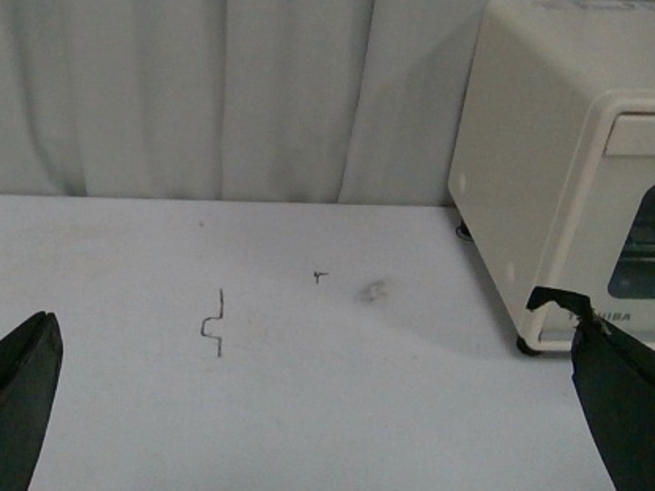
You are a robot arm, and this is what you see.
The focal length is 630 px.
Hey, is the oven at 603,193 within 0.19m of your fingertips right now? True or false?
false

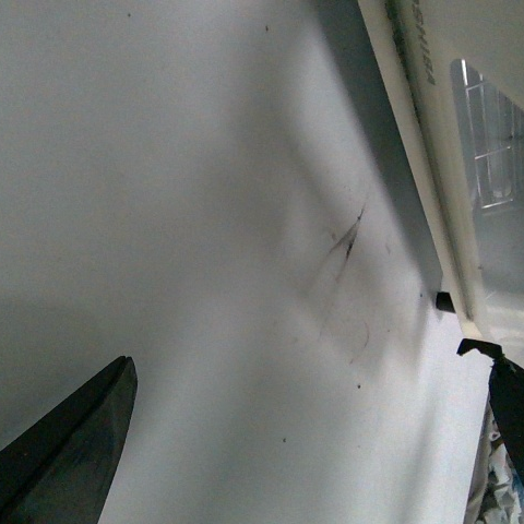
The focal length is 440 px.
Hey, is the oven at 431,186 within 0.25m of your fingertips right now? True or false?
true

